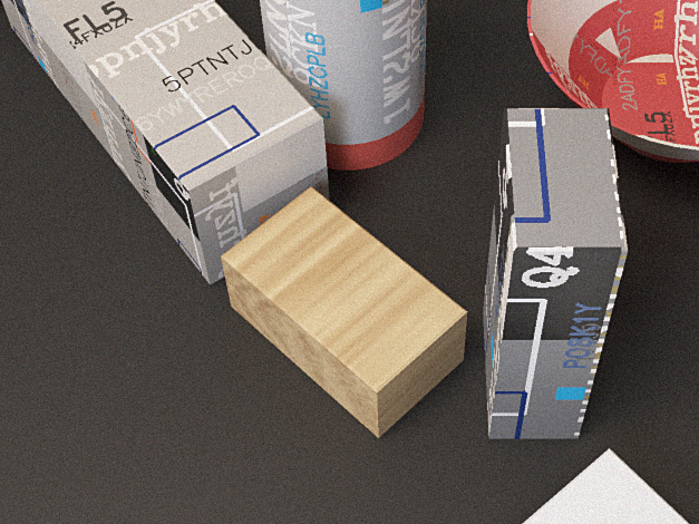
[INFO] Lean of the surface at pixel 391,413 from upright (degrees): 0
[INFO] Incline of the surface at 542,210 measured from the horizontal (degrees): 0
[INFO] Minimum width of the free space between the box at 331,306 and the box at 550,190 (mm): 7
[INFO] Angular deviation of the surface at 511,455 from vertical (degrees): 90
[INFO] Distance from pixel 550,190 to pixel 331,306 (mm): 97
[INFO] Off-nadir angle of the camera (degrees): 35
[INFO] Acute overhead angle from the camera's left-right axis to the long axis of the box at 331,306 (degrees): 46
